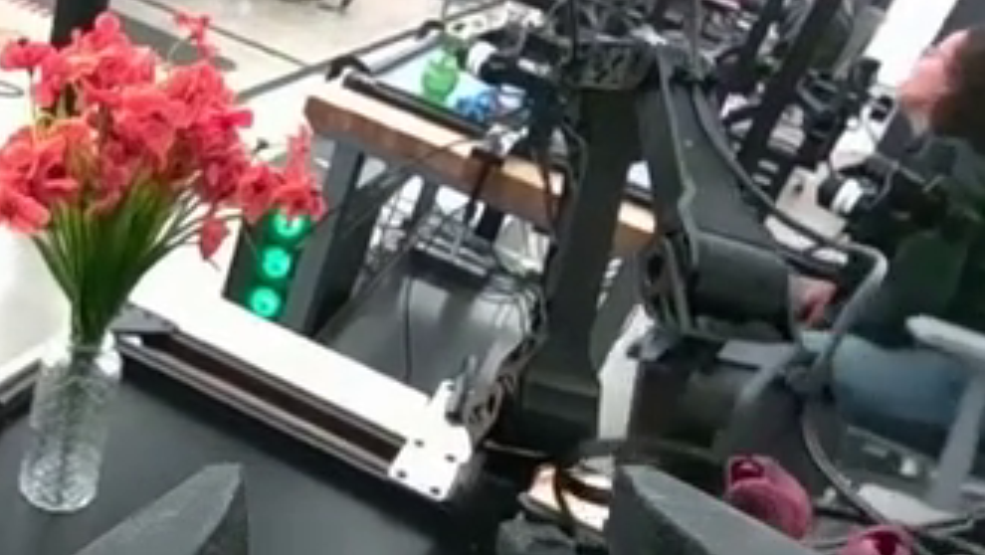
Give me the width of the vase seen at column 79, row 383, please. Approx. 0.052 m
